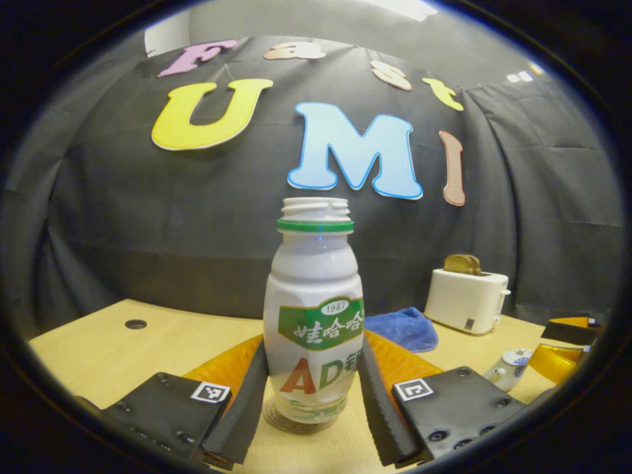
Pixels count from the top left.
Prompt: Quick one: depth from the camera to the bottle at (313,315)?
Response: about 0.083 meters

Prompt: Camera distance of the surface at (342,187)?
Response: about 0.472 meters

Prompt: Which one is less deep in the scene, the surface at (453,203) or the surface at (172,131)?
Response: the surface at (172,131)

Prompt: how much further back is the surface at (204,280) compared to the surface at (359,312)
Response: about 0.339 meters

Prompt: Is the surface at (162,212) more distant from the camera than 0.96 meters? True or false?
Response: false

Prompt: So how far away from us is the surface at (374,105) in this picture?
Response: about 0.498 meters

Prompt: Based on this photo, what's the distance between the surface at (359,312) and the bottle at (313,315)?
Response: about 0.026 meters

